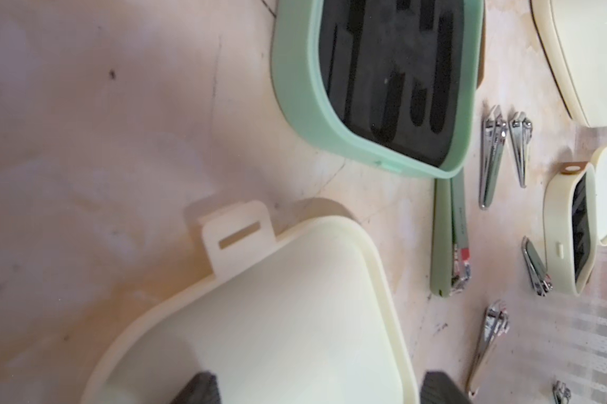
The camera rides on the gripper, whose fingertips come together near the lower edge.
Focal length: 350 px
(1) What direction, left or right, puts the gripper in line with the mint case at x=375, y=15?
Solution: Right
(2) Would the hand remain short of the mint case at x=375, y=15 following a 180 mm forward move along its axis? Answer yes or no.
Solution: No
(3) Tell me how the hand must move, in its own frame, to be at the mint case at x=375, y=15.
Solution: Right by 23 mm, then up by 83 mm, then forward by 82 mm
